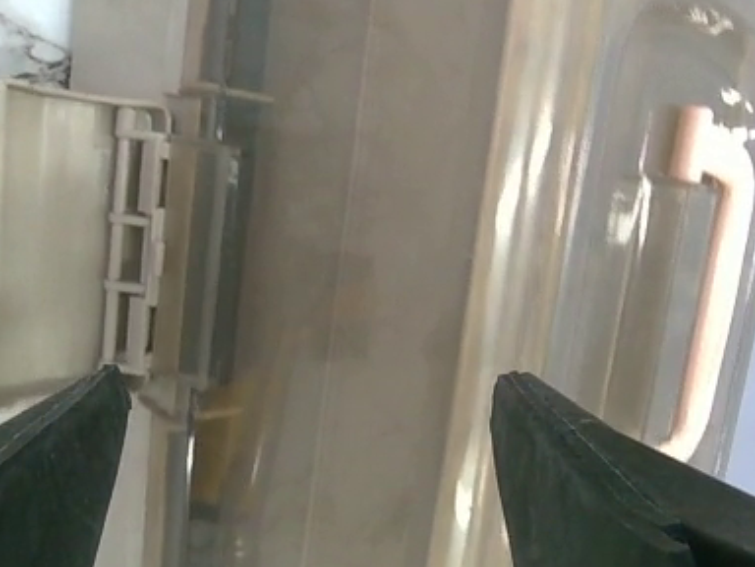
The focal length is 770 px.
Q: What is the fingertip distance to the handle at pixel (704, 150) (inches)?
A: Distance is 6 inches.
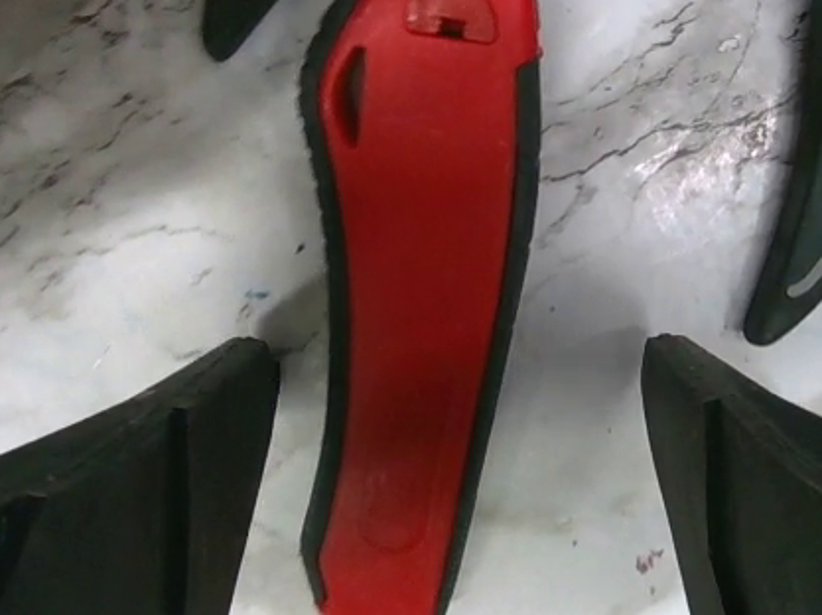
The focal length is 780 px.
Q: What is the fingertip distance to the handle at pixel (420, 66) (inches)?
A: Distance is 2 inches.
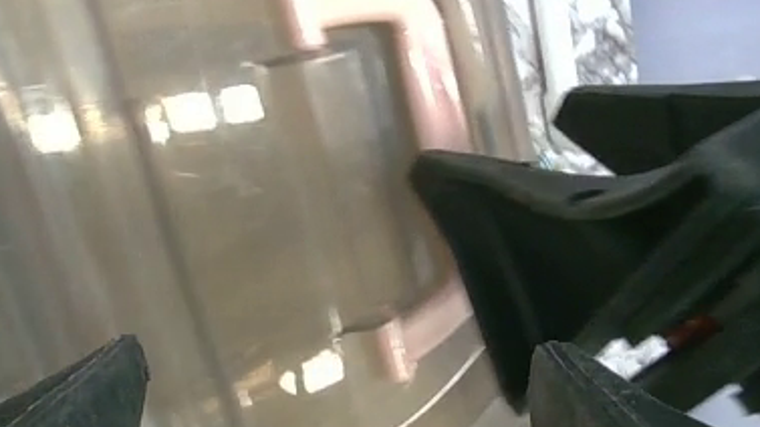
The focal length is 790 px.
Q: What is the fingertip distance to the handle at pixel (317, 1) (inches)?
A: Distance is 4 inches.
